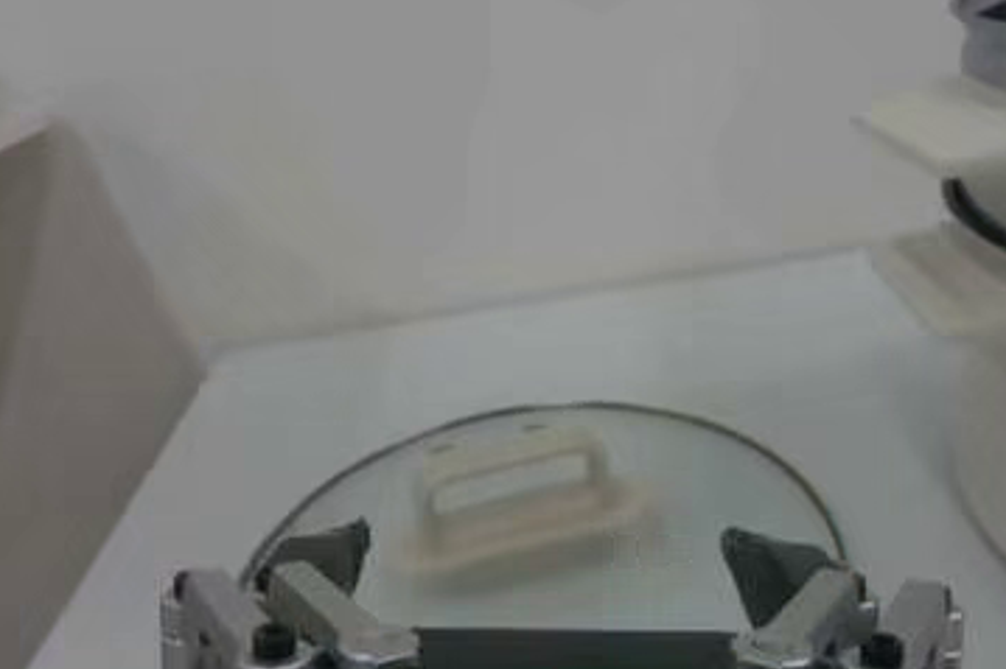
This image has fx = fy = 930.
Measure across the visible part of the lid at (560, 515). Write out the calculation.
Physical size ≈ 27.1 cm
Opposite edges: (296, 511), (829, 520)
Size in pixels = √((829 - 296)² + (520 - 511)²) = 533 px
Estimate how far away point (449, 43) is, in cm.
61.6
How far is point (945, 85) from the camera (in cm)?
32.5
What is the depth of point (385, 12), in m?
0.607
